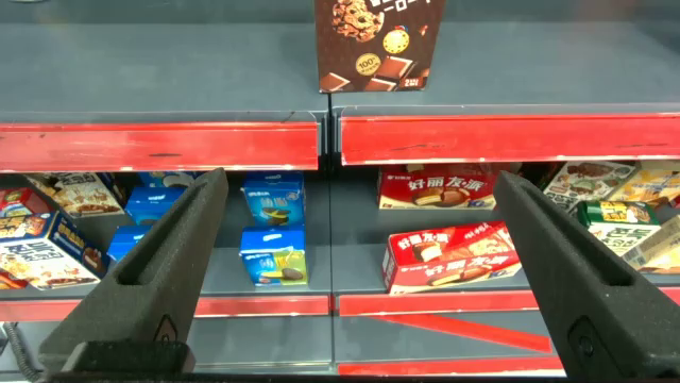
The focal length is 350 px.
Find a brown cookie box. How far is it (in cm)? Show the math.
Location: (379, 44)
Opposite edges: (317, 46), (435, 46)
Size in the image = 435 - 317 = 118 px
Real size ~ 9.6 cm
Distance from the camera = focal length * real size / size in the image = 350 * 9.6 / 118 = 28.5 cm
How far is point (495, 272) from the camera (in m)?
0.605
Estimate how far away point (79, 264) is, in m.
0.551
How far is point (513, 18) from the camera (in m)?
0.375
